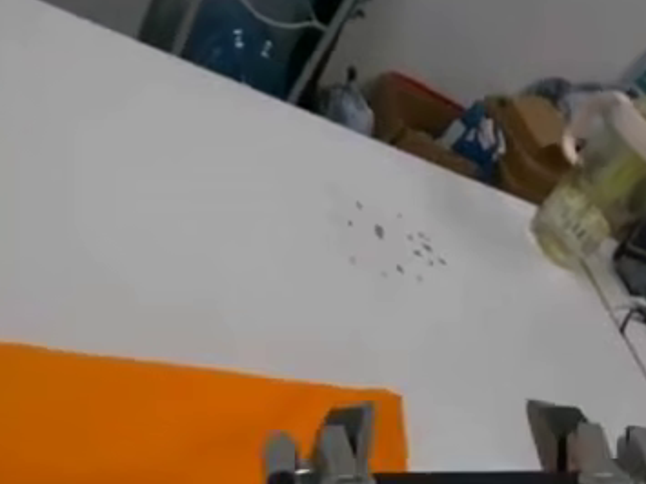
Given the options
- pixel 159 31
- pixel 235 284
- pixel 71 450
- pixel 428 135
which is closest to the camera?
pixel 71 450

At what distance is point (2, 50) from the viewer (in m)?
0.45

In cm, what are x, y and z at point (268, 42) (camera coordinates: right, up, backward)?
(-14.3, 55.7, -176.5)

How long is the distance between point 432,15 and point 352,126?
0.50 metres

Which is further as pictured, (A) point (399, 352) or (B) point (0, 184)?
(A) point (399, 352)

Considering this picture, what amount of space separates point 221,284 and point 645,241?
63.6 centimetres

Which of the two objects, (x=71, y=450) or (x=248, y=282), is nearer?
(x=71, y=450)

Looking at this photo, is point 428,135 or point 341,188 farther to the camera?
point 428,135

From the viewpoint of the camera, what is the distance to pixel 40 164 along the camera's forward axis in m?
0.39

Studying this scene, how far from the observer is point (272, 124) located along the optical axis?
0.56 meters

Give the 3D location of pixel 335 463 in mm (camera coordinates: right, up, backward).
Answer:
(4, -66, -177)

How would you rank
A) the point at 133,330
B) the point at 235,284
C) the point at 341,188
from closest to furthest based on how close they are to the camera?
the point at 133,330
the point at 235,284
the point at 341,188

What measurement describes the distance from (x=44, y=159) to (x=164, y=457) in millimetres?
205

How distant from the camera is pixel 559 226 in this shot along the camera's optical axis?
664mm

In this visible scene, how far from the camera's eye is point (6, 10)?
0.48 m

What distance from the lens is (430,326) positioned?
47.4cm

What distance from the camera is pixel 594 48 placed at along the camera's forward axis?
2241 mm

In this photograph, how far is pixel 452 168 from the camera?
2.06 metres

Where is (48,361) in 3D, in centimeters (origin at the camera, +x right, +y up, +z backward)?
(-12.5, -5.6, -29.9)

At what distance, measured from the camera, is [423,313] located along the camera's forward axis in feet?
1.58

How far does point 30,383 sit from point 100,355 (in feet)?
0.10

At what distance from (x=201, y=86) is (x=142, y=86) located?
5.8cm

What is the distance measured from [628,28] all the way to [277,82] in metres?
1.41
